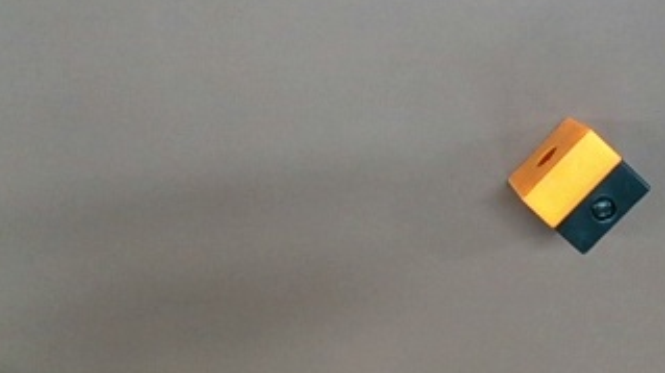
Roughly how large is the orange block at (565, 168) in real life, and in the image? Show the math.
Actual span: about 7.0 cm
Endpoints: (528, 205), (598, 136)
Span in the image = sqrt((598 - 528)^2 + (205 - 136)^2) = 98 px
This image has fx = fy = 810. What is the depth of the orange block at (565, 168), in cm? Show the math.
Depth = focal length * actual span / span in the image = 810 * 7.0 / 98 = 57.9 cm
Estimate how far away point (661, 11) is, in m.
0.630
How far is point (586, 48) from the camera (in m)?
0.637
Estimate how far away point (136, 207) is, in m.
0.670
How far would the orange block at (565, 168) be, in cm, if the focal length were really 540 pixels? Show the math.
Depth = focal length * actual span / span in the image = 540 * 7.0 / 98 = 38.6 cm
